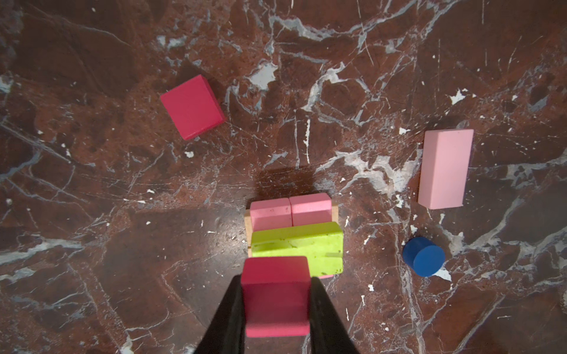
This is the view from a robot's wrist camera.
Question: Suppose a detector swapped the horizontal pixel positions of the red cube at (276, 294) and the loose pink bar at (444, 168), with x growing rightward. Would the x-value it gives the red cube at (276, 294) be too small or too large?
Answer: Too large.

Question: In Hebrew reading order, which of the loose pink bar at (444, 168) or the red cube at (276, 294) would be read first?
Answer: The loose pink bar.

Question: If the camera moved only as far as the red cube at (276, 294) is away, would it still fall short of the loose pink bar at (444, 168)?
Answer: Yes.

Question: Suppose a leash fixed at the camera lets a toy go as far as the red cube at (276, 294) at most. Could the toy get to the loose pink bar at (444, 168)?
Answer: No.

